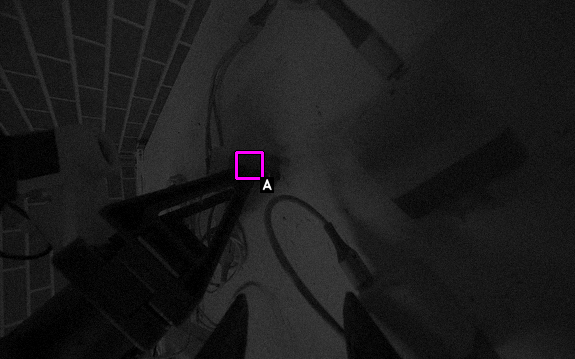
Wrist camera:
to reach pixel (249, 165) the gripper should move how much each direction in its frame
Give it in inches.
Left: 1.2 inches, up: 1.3 inches and forward: 3.1 inches.
